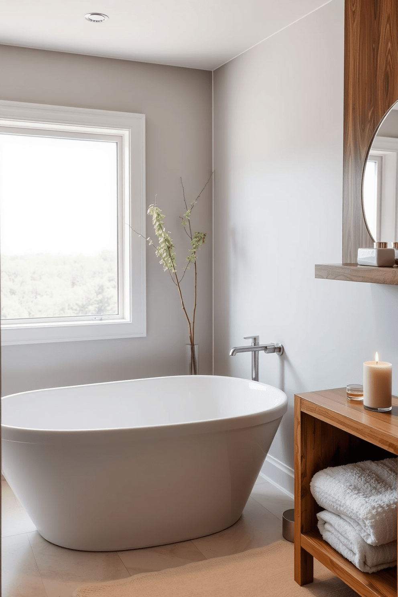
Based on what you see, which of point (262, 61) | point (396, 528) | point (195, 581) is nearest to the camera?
point (396, 528)

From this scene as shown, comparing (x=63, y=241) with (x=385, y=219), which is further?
(x=63, y=241)

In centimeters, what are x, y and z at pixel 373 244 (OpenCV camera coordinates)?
(72, -22, 221)

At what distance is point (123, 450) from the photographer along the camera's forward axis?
7.02 ft

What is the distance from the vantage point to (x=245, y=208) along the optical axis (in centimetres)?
323

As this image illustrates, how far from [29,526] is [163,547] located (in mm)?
671

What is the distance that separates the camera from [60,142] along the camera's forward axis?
3.34 metres

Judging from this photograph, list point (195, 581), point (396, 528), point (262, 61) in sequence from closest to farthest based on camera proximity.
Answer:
point (396, 528) < point (195, 581) < point (262, 61)

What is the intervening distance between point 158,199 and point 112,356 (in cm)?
104

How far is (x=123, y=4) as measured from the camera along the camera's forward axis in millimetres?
2500

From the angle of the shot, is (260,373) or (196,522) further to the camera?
(260,373)

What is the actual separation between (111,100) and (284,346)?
181cm

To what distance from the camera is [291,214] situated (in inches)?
110

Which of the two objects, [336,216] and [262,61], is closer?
[336,216]

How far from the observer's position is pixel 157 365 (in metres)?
3.52

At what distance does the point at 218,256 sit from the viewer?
3.58m

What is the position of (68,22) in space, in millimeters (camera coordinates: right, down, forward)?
(-655, -1385, 2697)

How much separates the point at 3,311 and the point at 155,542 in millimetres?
1714

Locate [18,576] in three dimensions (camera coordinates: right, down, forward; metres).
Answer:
(-0.72, 1.11, 2.14)

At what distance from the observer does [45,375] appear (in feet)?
10.6

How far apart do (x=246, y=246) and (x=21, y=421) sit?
5.23 ft

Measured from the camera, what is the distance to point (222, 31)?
2842 mm

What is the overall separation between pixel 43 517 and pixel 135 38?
2.46m
